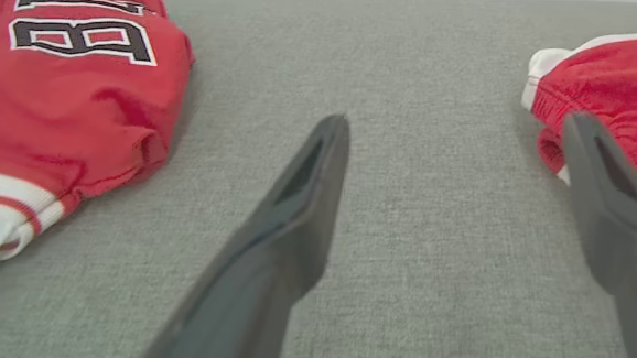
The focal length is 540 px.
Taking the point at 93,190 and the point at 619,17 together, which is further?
the point at 619,17

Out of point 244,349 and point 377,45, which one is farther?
point 377,45

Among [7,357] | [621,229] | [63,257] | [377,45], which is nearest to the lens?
[621,229]

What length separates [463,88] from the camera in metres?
0.30

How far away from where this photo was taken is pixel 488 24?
37.0 centimetres

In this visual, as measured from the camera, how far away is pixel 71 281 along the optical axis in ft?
0.80

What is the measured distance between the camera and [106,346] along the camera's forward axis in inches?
8.78

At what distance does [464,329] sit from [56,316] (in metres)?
0.15

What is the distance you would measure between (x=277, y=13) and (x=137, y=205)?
0.21 meters

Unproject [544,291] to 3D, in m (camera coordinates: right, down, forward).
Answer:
(0.090, 0.046, 0.205)

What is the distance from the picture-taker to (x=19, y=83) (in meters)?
0.27

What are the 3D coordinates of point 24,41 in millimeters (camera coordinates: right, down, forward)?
(-142, -69, 293)

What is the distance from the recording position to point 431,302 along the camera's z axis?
0.21 m

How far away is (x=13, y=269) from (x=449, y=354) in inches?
7.07

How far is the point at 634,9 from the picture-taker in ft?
1.24

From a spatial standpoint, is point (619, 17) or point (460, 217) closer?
point (460, 217)

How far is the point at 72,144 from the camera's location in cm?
25.7

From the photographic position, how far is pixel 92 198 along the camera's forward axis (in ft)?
0.90

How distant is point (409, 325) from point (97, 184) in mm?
150

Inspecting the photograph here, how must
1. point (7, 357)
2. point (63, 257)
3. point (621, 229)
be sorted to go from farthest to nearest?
1. point (63, 257)
2. point (7, 357)
3. point (621, 229)

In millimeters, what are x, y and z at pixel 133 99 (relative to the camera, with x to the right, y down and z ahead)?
(-82, -38, 268)

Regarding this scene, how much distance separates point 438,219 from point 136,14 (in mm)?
196

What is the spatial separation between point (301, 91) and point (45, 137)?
0.12 metres
